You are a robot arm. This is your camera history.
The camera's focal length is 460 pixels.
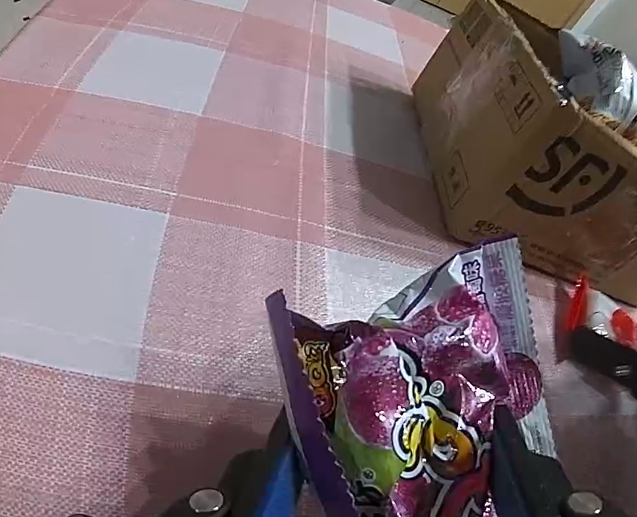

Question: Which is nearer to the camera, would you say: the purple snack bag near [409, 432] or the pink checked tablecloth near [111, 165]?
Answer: purple snack bag

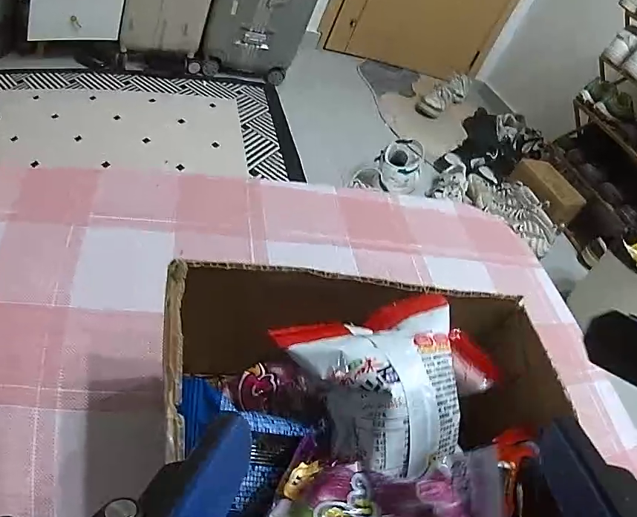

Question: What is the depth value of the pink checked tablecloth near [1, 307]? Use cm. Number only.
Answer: 27

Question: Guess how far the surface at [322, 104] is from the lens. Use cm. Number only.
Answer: 195

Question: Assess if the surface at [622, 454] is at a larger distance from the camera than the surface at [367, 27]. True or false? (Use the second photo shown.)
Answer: False.

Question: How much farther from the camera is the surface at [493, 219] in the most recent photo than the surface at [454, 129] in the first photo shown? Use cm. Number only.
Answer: 25

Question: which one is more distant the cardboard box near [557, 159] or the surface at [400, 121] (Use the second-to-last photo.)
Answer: surface at [400, 121]

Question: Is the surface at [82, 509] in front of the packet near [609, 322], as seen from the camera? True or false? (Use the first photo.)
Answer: True.

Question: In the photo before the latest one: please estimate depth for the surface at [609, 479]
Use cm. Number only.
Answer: 19

